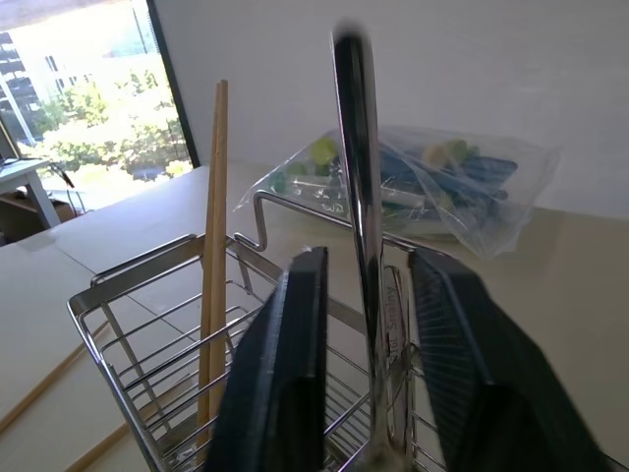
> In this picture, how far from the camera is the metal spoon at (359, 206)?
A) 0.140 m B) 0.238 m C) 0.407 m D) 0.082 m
D
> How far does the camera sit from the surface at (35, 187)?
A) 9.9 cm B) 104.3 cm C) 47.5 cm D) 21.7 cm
B
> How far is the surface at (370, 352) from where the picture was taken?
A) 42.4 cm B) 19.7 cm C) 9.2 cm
C
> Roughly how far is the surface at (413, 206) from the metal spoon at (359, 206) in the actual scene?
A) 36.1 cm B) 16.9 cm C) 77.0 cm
A
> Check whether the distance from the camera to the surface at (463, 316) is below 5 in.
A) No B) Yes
B
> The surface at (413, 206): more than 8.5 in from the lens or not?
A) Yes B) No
A
